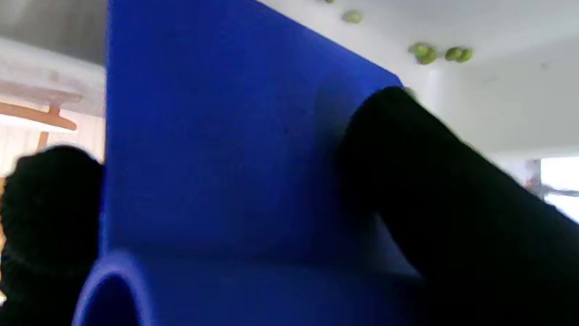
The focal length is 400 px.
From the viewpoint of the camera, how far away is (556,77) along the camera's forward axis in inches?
6.08

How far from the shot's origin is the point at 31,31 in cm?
8.3

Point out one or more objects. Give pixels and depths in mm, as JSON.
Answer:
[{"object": "blade", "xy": [207, 103], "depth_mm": 72}]

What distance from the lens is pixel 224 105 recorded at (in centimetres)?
7.5

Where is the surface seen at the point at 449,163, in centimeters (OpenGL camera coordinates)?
(2.6, 0.0, -7.3)

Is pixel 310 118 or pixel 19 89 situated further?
pixel 19 89

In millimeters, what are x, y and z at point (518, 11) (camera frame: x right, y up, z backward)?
(72, 49, -140)

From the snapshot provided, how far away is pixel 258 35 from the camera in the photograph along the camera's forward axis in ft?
0.31

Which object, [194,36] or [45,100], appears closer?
[194,36]

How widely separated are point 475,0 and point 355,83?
0.167 feet

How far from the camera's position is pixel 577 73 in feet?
0.49

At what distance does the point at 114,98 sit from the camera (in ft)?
0.19

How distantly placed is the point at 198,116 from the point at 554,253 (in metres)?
0.06

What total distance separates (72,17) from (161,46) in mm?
39

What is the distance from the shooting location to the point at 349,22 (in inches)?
5.53

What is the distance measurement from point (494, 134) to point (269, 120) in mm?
117

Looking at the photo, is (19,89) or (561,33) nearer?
(561,33)

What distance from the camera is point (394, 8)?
13.7 centimetres
